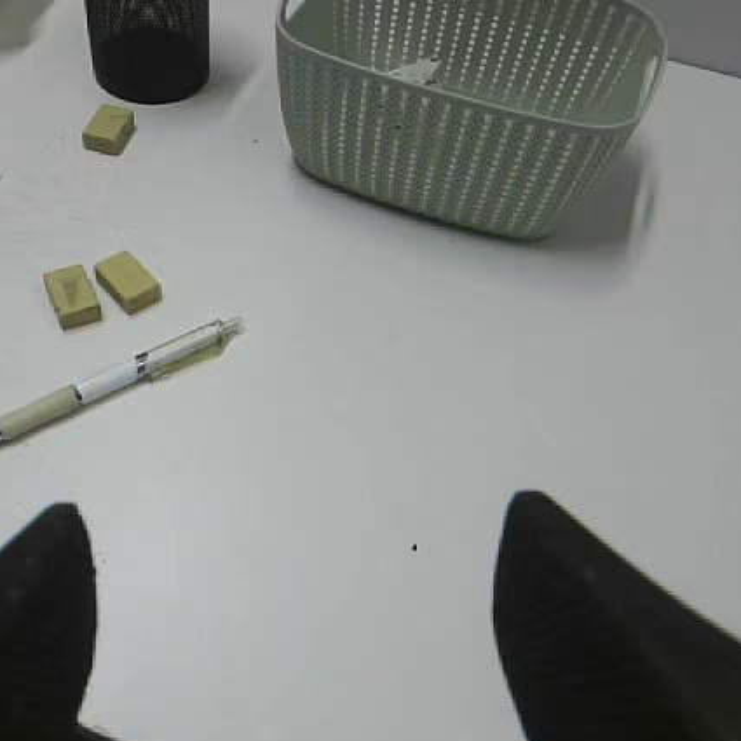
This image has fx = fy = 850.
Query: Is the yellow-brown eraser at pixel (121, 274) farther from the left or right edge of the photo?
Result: right
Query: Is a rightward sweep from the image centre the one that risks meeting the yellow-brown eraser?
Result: no
